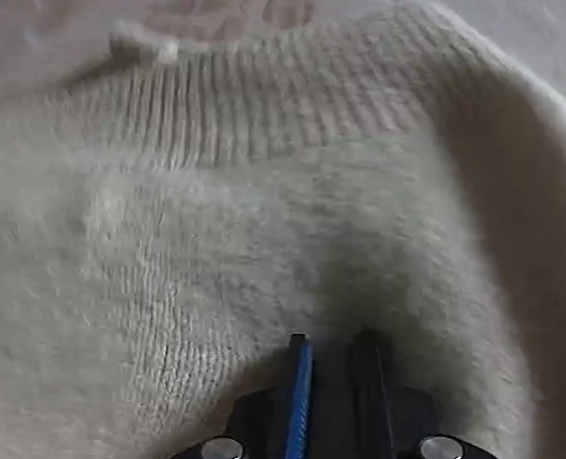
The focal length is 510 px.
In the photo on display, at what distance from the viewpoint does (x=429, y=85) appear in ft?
0.523

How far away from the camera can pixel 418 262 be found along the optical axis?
132 millimetres

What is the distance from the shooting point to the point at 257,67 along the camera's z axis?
0.182m

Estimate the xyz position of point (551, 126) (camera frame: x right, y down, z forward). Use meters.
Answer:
(0.077, -0.030, 0.133)

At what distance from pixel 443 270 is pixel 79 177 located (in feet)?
0.448

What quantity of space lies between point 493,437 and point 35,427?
13.2 centimetres

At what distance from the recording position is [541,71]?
19.0cm

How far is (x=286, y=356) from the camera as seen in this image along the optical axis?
0.432 feet

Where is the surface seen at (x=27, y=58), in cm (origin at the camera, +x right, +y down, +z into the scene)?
(-16.7, -10.8, 29.0)

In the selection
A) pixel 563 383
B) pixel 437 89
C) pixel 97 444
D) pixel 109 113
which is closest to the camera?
pixel 563 383

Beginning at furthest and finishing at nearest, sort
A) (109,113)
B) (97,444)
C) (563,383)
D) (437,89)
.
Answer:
(109,113) → (437,89) → (97,444) → (563,383)

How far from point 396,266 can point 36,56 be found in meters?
0.271

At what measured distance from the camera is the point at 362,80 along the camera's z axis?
16.7cm

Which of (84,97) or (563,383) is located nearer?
(563,383)

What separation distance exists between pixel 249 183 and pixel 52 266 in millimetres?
75

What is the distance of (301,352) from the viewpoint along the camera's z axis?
0.380 ft

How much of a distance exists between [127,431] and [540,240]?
125 millimetres

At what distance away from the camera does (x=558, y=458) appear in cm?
10.2

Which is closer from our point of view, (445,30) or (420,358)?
(420,358)

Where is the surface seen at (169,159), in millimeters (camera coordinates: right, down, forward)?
(-40, -25, 178)

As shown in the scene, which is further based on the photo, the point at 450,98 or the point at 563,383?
the point at 450,98

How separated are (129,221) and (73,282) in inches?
1.10

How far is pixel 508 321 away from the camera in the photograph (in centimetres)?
12.1
